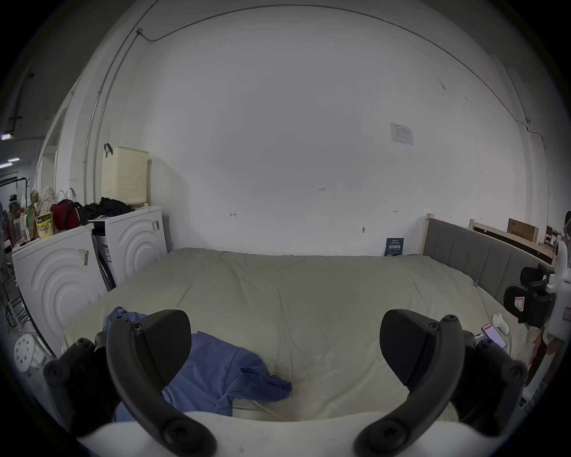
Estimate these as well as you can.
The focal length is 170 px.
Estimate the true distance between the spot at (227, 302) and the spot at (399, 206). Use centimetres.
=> about 134.2 centimetres
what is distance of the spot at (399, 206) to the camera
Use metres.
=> about 1.146 metres
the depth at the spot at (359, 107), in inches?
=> about 39.2 inches
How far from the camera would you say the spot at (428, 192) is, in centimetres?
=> about 109.4 centimetres
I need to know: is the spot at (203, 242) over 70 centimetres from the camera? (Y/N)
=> Y
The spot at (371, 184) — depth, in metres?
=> about 1.126 metres
